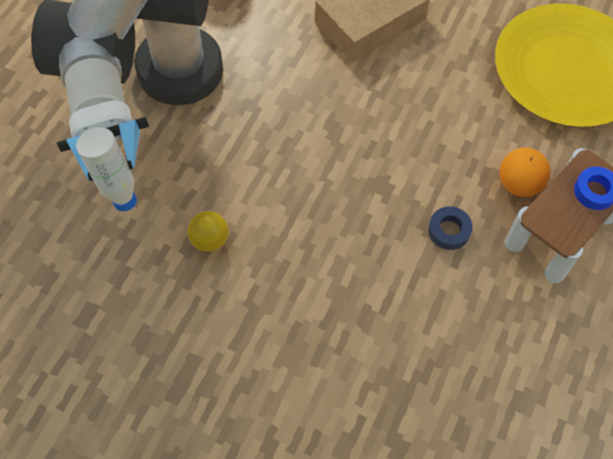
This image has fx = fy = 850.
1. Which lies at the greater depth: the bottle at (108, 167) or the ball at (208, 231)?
the ball
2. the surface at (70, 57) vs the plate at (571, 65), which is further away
the plate at (571, 65)
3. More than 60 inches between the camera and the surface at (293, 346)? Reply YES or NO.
NO
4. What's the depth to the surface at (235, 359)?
44.6 inches
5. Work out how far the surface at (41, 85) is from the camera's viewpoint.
52.4 inches
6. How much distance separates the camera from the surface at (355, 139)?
50.8 inches
